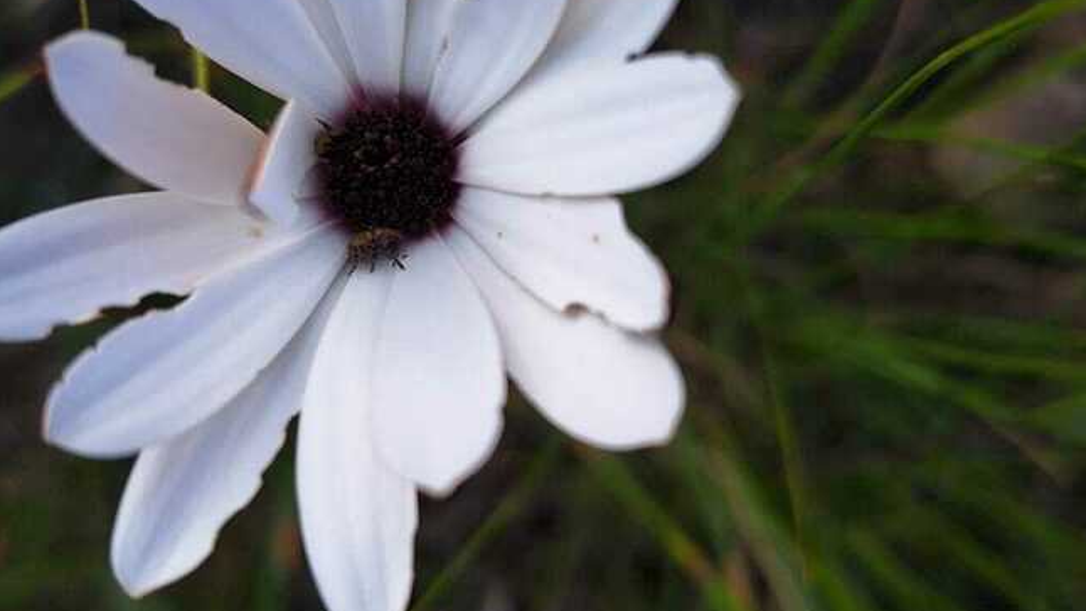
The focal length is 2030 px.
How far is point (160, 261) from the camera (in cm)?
13.7
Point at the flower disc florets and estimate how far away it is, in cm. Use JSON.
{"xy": [388, 174], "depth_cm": 14.5}
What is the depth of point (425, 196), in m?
0.146
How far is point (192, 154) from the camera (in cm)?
13.5
